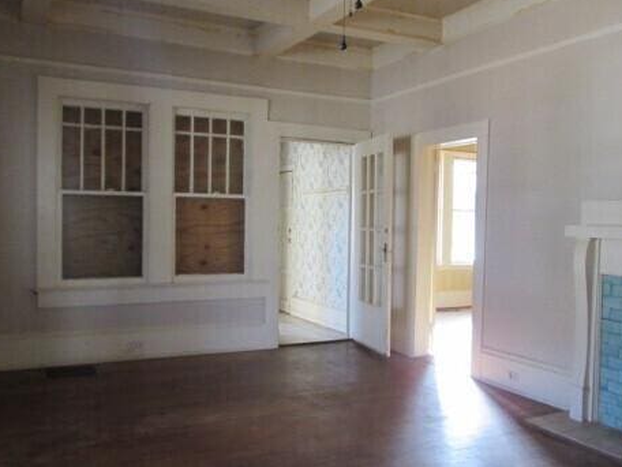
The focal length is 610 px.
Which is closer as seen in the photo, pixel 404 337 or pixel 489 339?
pixel 489 339

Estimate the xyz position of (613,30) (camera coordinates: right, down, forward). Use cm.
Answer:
(197, -132, 395)

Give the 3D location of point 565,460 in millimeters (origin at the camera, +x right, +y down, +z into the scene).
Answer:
(1416, 1264, 3371)

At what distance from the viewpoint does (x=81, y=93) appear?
5214mm

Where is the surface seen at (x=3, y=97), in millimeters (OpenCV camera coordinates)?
(-2505, -1105, 4966)

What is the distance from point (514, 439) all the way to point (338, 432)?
3.51 ft

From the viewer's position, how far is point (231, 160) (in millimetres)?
5952

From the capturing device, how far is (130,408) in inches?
162

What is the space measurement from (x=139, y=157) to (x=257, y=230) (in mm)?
1297

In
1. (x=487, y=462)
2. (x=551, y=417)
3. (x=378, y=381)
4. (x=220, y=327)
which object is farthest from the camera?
(x=220, y=327)

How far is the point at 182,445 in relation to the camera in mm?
3478

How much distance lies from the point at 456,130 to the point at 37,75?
3.56 m

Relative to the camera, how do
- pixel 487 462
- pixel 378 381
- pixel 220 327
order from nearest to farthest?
pixel 487 462 → pixel 378 381 → pixel 220 327

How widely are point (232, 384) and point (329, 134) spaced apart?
2798mm

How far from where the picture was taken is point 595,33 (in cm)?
407

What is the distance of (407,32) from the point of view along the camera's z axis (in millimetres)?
5238

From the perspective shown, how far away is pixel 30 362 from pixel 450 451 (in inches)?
139

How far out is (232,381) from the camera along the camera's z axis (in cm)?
483

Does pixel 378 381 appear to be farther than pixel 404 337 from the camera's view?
No

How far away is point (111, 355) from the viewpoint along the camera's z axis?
17.7ft

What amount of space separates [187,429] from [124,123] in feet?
9.66

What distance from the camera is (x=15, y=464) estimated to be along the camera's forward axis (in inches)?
125

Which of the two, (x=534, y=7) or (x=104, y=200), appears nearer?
(x=534, y=7)
